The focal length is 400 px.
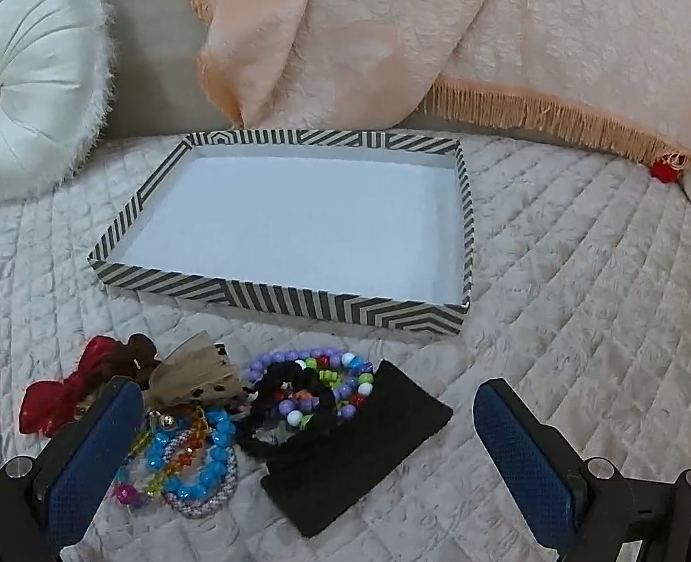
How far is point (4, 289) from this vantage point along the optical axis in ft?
1.116

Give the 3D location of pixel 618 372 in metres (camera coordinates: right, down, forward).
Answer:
(0.213, 0.071, 0.251)

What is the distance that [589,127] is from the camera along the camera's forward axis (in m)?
0.435

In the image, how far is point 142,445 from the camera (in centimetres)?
22.4

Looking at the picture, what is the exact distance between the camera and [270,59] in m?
0.443

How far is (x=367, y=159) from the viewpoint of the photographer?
43.9 centimetres

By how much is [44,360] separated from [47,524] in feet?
1.031

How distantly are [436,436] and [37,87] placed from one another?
627mm

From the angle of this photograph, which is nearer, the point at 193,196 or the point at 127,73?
the point at 193,196

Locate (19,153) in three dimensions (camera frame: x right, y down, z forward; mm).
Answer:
(-465, -184, 412)

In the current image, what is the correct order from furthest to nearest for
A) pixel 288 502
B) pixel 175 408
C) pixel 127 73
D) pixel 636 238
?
pixel 127 73 > pixel 636 238 > pixel 175 408 > pixel 288 502

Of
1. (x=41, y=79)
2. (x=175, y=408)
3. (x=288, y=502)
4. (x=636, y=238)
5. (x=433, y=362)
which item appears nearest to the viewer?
(x=288, y=502)

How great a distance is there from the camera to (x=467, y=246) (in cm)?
31.0

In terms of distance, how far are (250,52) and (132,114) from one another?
0.279 metres

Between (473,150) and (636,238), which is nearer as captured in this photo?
(636,238)

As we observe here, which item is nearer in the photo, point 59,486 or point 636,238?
point 59,486

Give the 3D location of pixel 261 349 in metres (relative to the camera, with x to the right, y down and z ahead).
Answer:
(-0.061, 0.051, 0.288)

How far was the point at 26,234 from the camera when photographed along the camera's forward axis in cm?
41.0

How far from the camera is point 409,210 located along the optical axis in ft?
1.250

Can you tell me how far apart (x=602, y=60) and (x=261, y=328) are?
19.97 inches

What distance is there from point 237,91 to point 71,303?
353mm

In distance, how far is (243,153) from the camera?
18.09 inches

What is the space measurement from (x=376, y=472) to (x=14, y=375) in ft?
1.065
